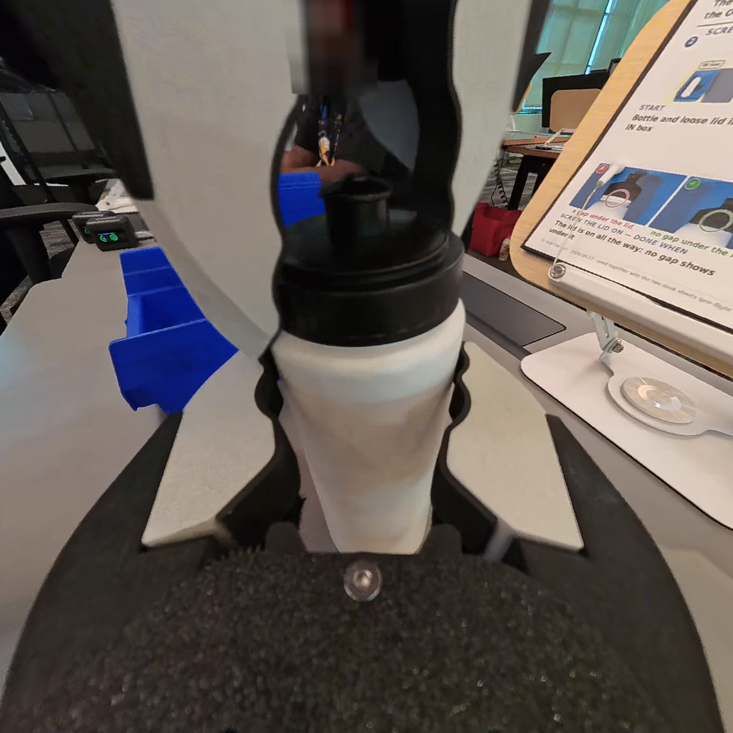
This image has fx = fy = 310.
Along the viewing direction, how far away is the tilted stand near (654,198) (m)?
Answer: 0.226
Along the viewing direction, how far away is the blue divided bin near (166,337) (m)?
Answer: 0.248
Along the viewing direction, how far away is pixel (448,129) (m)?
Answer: 0.085
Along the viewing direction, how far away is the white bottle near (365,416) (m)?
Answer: 0.099
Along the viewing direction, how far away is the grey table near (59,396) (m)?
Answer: 0.327
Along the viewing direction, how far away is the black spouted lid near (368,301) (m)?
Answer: 0.077
